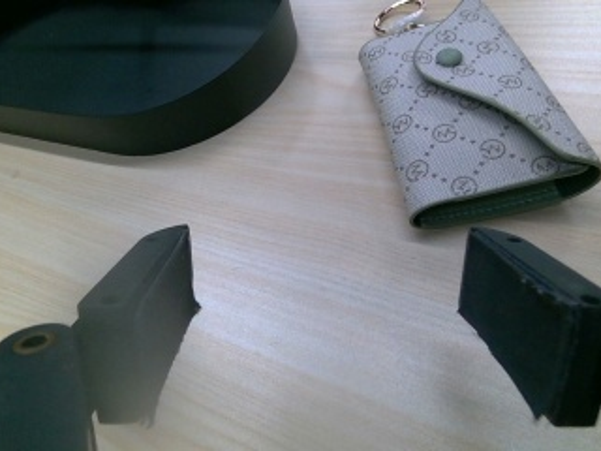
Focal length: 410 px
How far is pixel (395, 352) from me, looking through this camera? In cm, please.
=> About 13.7 cm.
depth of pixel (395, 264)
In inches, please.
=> It's 6.1 in away.
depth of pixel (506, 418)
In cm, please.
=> It's about 12.1 cm away.
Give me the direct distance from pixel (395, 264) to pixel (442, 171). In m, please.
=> Close to 0.038 m.
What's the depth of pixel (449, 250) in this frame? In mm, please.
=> Somewhere near 152 mm.
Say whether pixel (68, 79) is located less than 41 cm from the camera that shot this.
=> yes
